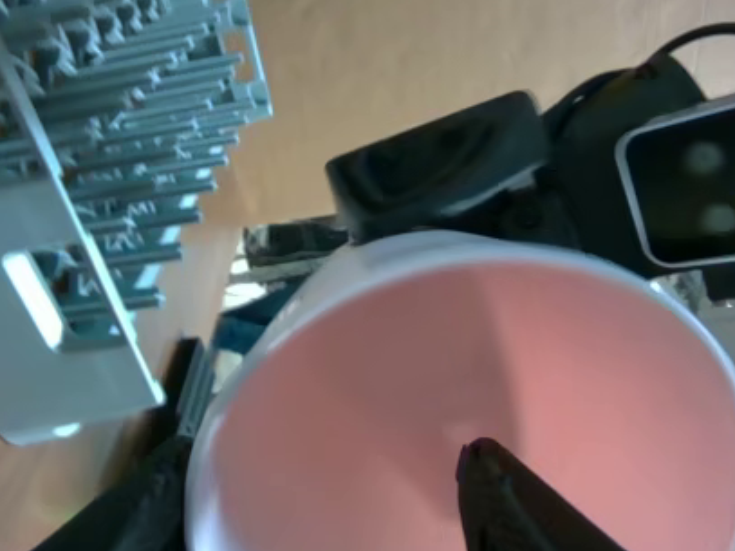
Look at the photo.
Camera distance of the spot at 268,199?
0.899 meters, roughly.
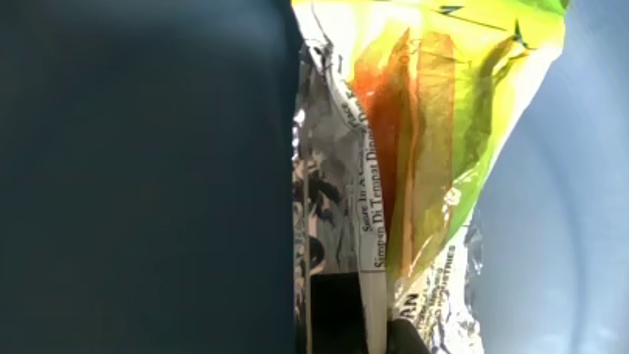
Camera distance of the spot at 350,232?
0.086 meters, roughly.
